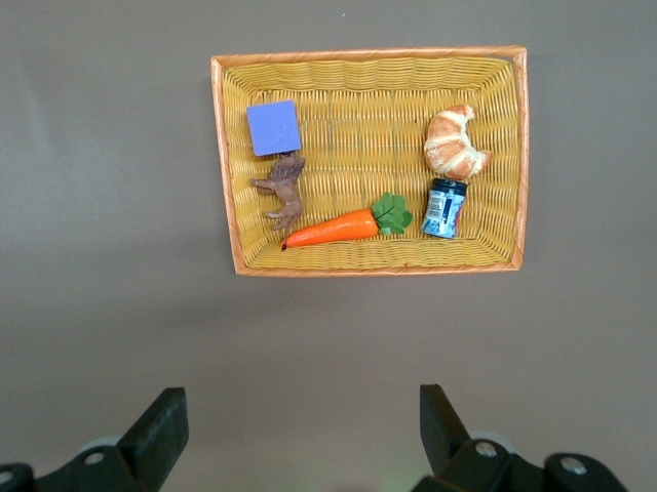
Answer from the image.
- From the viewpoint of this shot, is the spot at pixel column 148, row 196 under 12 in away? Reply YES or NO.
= NO
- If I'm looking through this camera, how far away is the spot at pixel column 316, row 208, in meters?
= 0.575
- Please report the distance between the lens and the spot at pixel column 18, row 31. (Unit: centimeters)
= 54.7
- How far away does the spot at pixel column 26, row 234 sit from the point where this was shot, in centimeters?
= 59.0
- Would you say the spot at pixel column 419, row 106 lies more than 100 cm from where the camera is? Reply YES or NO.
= NO
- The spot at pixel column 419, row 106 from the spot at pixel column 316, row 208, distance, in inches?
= 7.9
